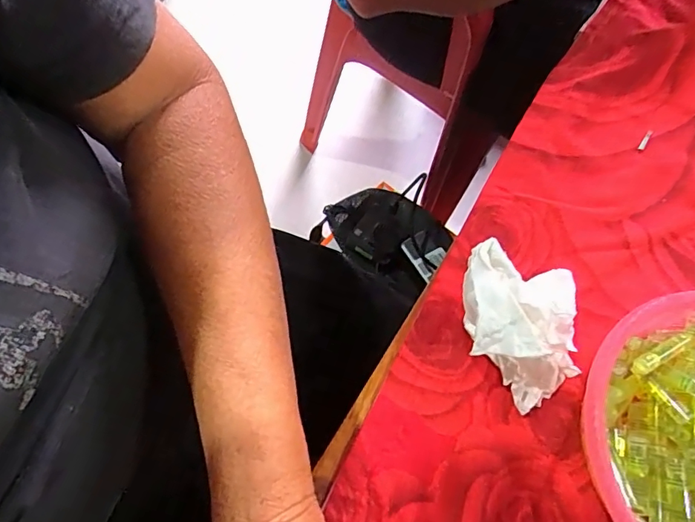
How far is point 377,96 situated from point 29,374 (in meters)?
0.896

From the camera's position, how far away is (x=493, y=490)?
0.914 ft

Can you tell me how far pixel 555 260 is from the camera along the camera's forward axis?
0.345 metres

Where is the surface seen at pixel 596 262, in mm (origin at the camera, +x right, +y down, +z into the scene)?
(178, 1, 342)

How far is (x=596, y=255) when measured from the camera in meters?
0.345

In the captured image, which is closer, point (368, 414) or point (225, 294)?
point (225, 294)

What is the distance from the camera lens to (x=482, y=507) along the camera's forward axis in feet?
0.905

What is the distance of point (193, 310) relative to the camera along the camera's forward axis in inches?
8.74

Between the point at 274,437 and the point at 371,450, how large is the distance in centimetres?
10.9

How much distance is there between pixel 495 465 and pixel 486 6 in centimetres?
40.0

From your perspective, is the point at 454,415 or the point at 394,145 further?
the point at 394,145

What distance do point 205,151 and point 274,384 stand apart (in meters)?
0.116

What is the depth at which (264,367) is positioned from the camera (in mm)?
209

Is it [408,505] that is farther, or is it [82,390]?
[408,505]

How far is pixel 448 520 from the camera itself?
0.271 m

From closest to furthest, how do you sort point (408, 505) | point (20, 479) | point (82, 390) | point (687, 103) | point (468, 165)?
point (20, 479), point (82, 390), point (408, 505), point (687, 103), point (468, 165)

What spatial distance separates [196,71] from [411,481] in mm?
256

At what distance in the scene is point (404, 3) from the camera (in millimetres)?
440

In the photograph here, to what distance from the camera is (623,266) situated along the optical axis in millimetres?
342

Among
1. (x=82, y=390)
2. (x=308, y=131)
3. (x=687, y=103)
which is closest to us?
(x=82, y=390)

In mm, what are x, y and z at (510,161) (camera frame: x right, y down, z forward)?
(124, -76, 364)

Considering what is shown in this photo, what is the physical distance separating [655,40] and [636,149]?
4.81 inches

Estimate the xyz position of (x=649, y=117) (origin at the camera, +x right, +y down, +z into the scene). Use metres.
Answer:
(0.250, -0.119, 0.395)
